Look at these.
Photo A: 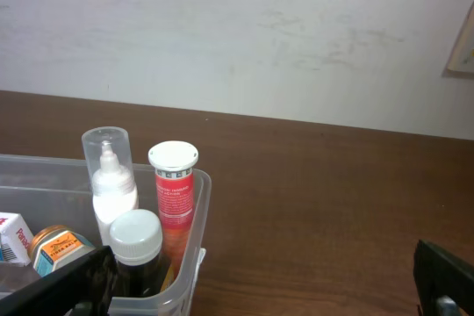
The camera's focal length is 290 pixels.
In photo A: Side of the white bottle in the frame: left.
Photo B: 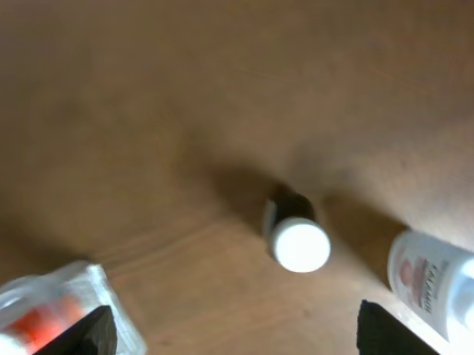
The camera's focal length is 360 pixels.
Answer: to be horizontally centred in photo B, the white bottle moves left.
